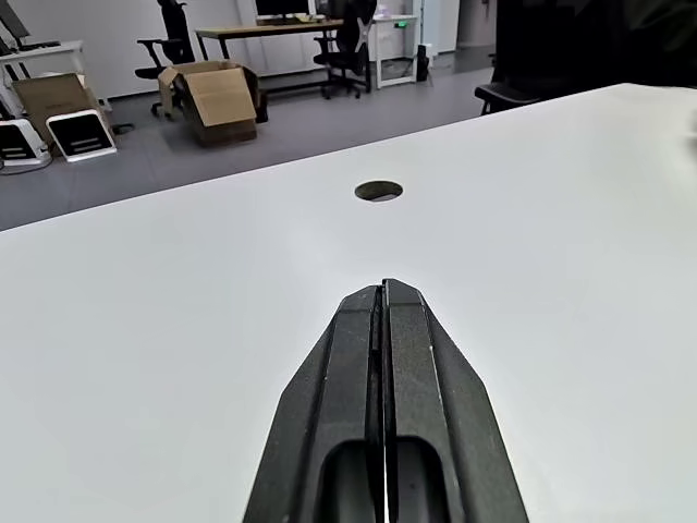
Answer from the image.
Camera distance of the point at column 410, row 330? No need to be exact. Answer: It's about 7 centimetres away.
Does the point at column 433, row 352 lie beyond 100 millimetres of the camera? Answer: no
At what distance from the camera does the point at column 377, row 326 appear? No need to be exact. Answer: Maybe 8 centimetres.
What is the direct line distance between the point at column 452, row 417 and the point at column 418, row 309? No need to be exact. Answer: About 3 centimetres, straight-line.
